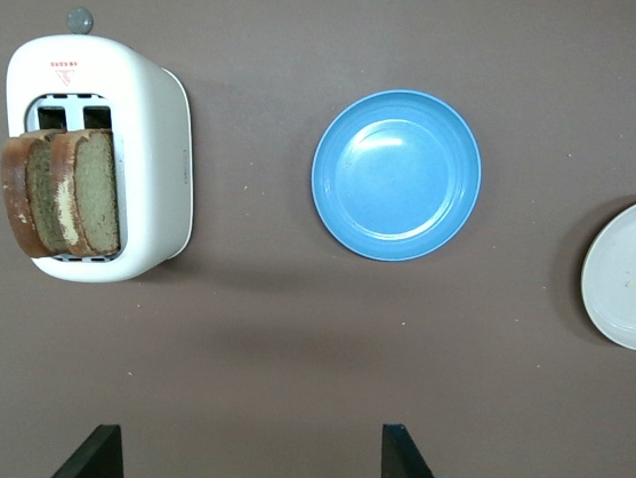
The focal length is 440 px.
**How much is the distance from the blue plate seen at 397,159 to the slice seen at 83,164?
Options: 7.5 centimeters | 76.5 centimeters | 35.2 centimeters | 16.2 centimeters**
35.2 centimeters

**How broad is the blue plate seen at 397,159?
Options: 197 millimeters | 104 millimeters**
197 millimeters

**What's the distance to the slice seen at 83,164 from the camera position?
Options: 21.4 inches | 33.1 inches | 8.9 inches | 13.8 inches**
13.8 inches

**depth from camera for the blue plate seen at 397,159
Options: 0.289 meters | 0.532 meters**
0.532 meters

